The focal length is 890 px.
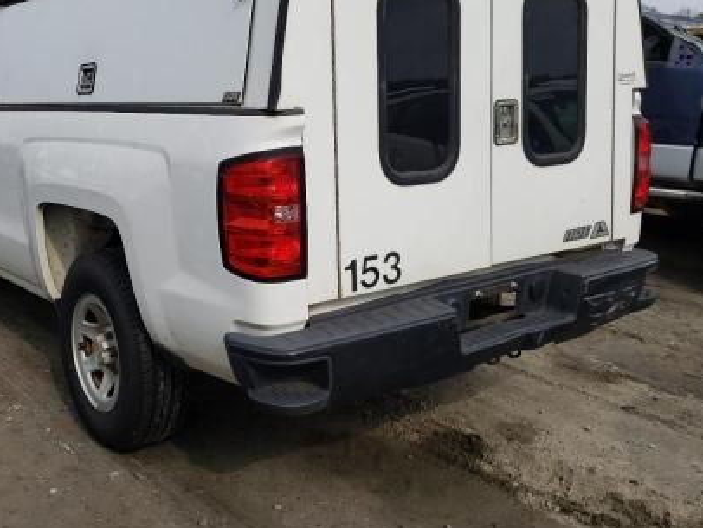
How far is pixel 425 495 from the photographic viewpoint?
3.66 metres

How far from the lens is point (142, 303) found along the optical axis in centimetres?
344

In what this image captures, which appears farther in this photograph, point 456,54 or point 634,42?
point 634,42

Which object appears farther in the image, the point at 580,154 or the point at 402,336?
the point at 580,154

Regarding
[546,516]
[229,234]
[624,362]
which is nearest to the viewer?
[229,234]

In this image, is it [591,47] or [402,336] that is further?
[591,47]

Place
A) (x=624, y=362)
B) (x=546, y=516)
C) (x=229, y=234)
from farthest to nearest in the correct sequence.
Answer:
(x=624, y=362)
(x=546, y=516)
(x=229, y=234)

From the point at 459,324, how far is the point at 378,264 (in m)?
0.40

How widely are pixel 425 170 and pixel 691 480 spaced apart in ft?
5.67

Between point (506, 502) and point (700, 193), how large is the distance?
13.5ft

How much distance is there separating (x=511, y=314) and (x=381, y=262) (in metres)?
0.77

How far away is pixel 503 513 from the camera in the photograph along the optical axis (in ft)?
11.6

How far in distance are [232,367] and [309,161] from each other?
29.4 inches

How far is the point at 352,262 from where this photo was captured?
3.19 meters

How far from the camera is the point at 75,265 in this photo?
3.93 m

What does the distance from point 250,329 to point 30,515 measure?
50.3 inches

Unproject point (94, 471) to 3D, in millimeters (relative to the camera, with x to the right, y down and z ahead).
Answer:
(-1100, 887, 3830)

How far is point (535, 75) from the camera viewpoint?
3.75 metres

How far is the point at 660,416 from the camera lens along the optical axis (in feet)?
14.8

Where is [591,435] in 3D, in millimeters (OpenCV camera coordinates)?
(1099, 784, 4248)

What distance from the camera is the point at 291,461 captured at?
3.96 metres

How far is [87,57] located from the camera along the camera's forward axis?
395 cm

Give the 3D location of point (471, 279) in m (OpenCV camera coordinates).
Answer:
(0.47, 0.06, 3.58)
